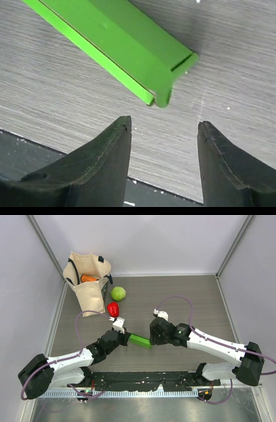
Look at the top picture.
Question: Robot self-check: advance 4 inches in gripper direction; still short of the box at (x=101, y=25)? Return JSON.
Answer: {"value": false}

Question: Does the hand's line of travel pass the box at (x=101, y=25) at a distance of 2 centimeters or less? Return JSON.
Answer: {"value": false}

